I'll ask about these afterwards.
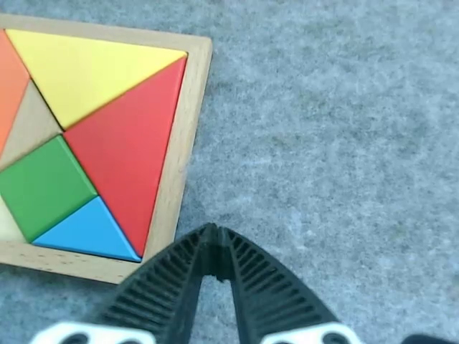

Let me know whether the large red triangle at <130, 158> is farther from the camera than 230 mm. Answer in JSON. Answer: {"result": false}
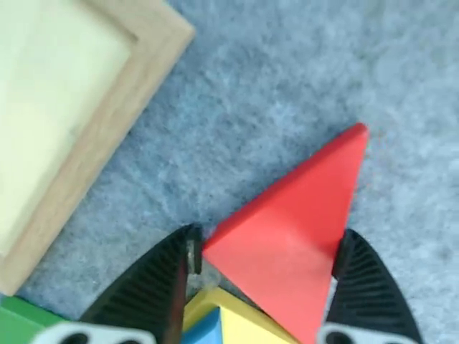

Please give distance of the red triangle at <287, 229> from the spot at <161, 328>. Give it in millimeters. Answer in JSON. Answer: {"result_mm": 47}
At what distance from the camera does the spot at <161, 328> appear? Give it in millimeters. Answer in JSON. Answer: {"result_mm": 77}
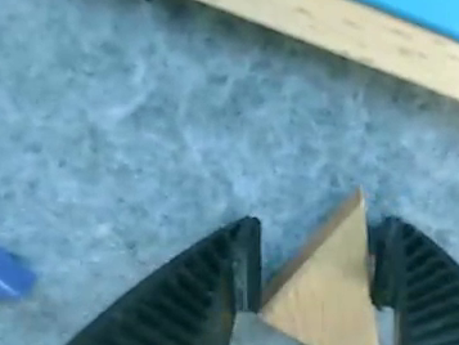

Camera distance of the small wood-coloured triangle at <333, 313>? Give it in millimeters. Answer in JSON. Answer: {"result_mm": 116}
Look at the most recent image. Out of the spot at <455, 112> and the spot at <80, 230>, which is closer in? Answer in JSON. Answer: {"result": "spot at <455, 112>"}
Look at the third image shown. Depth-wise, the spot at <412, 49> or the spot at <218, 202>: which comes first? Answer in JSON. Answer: {"result": "spot at <412, 49>"}
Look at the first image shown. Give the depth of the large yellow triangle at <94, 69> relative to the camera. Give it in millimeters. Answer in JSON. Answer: {"result_mm": 154}
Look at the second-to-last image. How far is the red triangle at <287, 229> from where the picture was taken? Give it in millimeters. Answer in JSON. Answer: {"result_mm": 104}
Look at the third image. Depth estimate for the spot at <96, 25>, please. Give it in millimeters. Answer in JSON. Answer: {"result_mm": 109}
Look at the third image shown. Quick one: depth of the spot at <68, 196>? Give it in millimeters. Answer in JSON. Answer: {"result_mm": 125}
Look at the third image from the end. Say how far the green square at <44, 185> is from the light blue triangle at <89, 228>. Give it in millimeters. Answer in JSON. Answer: {"result_mm": 28}
